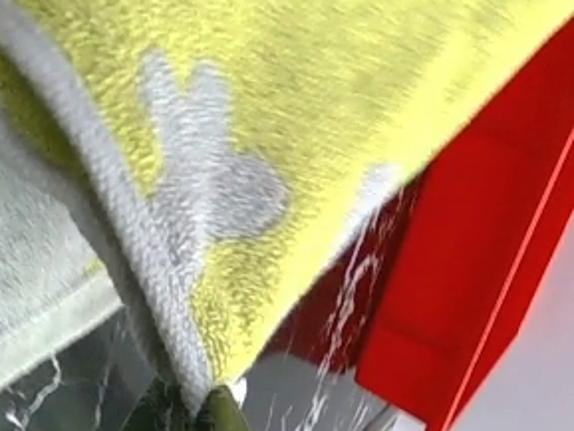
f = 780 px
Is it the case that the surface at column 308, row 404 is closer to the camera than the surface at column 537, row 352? yes
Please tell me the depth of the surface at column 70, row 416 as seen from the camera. 24.9 centimetres
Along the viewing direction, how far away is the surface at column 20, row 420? 22.4 centimetres
